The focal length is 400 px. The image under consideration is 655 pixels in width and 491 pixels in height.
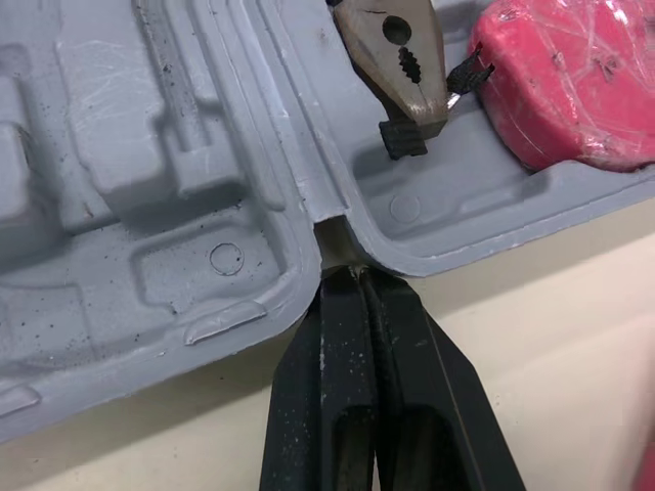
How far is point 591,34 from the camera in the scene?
0.10m

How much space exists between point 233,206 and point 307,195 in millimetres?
23

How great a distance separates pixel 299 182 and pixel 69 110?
0.05m

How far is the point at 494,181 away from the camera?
10.7 centimetres

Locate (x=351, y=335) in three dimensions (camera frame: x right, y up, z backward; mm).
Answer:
(4, -14, -67)

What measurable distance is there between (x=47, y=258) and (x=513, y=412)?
0.385ft

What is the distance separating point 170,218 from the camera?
0.300ft

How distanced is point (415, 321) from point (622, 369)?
7.5cm

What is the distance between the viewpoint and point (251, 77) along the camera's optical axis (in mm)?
88

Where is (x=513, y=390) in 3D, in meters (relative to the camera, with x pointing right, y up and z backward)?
(0.047, -0.036, -0.102)

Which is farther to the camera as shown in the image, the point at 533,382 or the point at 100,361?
the point at 533,382

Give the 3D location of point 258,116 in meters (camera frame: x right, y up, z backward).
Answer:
(-0.015, 0.029, -0.085)

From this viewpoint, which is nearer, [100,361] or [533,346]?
[100,361]

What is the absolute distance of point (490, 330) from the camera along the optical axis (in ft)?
0.34

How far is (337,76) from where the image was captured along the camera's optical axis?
9.0 centimetres

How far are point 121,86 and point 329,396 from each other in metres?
0.08

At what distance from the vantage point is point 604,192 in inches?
3.68

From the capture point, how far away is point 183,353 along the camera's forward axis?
0.243ft

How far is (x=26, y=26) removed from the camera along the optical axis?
0.10 meters

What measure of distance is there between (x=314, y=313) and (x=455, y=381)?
0.03m
